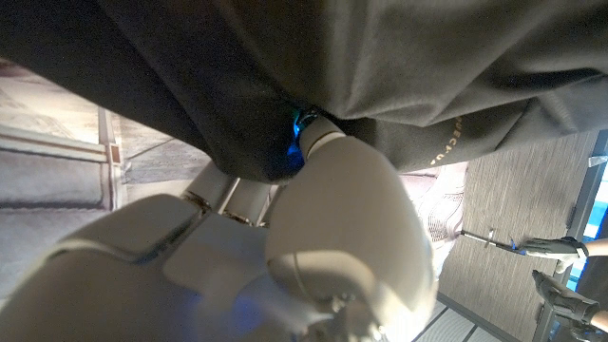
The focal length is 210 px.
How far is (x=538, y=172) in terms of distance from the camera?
5.020ft

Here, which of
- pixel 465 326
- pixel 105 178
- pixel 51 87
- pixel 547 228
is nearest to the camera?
pixel 51 87

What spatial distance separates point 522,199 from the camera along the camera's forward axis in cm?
160.2

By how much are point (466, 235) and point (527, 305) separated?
55.6 cm

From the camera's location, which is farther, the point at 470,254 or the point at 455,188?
the point at 470,254

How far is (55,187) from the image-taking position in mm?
231

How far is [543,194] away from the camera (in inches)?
59.55

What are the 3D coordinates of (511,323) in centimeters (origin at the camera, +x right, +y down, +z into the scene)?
(167.1, 107.6, 166.3)

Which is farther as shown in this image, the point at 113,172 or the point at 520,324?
the point at 520,324

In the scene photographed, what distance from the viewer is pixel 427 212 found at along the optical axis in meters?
0.77

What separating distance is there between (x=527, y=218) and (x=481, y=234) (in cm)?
31.4

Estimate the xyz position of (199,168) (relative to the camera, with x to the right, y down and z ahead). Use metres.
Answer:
(-0.150, -0.010, 0.316)

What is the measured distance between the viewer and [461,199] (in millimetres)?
823

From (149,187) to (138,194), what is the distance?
1.5cm

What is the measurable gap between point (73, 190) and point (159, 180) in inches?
3.27

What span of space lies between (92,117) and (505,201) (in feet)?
7.78

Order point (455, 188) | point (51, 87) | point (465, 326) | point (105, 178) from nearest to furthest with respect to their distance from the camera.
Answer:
point (51, 87) < point (105, 178) < point (455, 188) < point (465, 326)

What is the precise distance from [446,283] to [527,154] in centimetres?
121.9

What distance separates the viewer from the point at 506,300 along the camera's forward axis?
5.519ft

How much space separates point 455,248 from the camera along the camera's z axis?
193.8cm

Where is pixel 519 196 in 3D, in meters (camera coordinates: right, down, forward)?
(1.679, 0.143, 1.612)

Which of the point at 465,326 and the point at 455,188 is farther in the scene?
the point at 465,326

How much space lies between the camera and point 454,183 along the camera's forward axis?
2.533 ft
